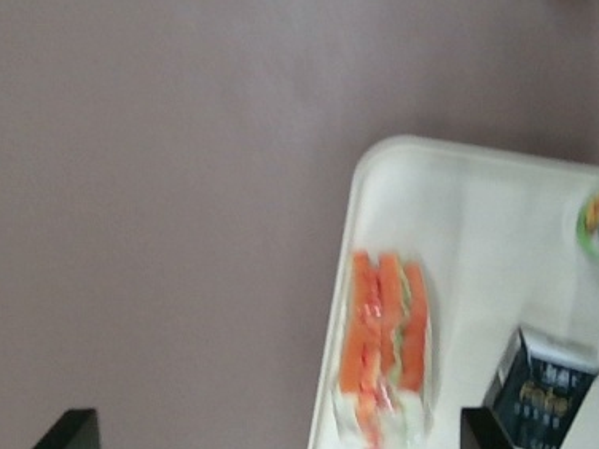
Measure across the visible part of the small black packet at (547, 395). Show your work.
Real size ~ 5.4 cm
Edges: (497, 372), (578, 410)
Size in pixels = sqrt((578 - 497)**2 + (410 - 372)**2) = 89 px
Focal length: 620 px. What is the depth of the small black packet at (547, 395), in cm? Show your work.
Distance from the camera = focal length * real size / size in pixels = 620 * 5.4 / 89 = 37.6 cm
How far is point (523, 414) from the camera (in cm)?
39.3
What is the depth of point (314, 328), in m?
0.43
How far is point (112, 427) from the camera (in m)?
0.46
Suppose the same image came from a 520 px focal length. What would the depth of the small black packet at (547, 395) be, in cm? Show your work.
Distance from the camera = focal length * real size / size in pixels = 520 * 5.4 / 89 = 31.6 cm
